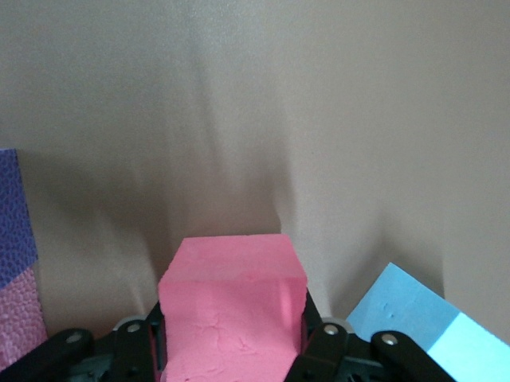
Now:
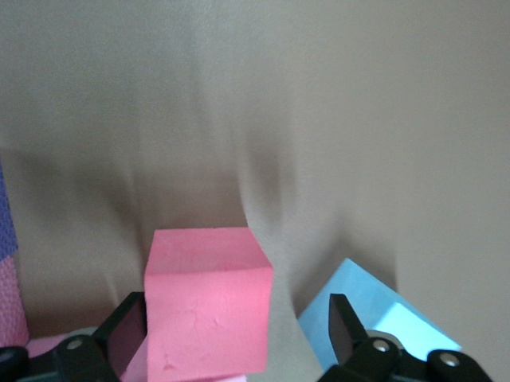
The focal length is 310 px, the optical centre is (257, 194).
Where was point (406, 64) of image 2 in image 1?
[453, 47]
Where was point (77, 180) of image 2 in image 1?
[100, 183]
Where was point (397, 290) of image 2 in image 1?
[444, 296]
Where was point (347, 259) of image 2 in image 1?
[390, 264]
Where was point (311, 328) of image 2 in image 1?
hidden
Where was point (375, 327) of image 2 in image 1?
[435, 341]
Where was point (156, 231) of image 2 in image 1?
[185, 238]
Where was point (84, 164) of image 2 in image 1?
[107, 165]
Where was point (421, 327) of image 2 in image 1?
[489, 341]
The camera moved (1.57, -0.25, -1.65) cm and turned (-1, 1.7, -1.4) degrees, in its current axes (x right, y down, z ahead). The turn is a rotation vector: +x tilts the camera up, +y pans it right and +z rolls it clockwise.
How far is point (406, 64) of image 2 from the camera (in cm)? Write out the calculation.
Match in image 1: (453, 47)
Lens distortion: small
Corrected for the turn = (453, 47) rotated by (1, -1.7, 1.4) degrees = (445, 48)
Parallax in x = 445 - 406 = 39 px
Pixels from centre = 445 - 257 = 188 px
Depth = (focal length * move right - pixels from centre * move ahead) / parallax = (310 * 1.57 - 188 * (-1.65)) / 39 = (486.7 - (-310.2)) / 39 = 796.9 / 39 = 20.4 cm
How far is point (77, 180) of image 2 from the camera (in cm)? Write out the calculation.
Match in image 1: (100, 183)
Lens distortion: small
Corrected for the turn = (100, 183) rotated by (1, -1.7, 1.4) degrees = (89, 173)
Parallax in x = 89 - 77 = 12 px
Pixels from centre = 89 - 257 = -168 px
Depth = (focal length * move right - pixels from centre * move ahead) / parallax = (310 * 1.57 - (-168) * (-1.65)) / 12 = (486.7 - 277.2) / 12 = 209.5 / 12 = 17.5 cm
